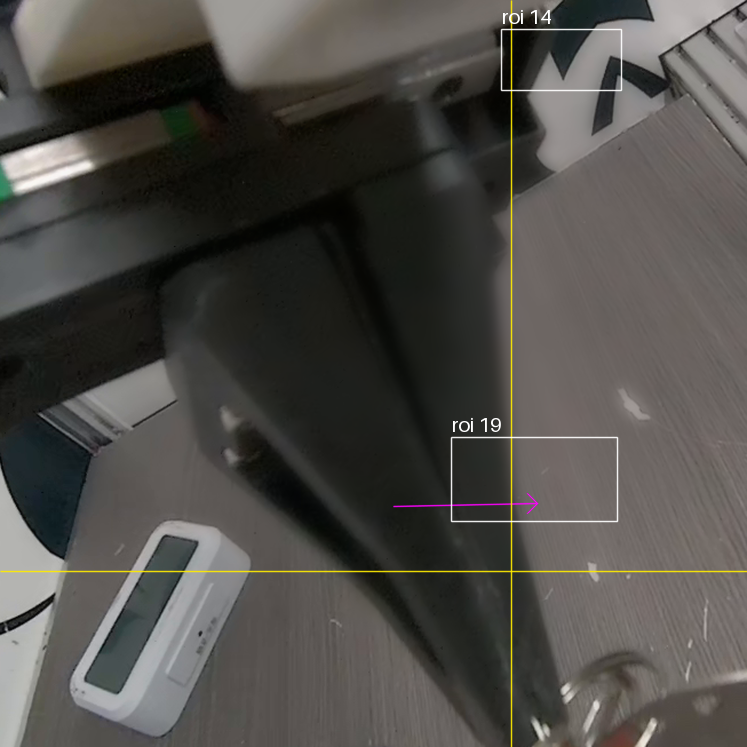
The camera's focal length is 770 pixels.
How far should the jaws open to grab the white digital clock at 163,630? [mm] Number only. 86
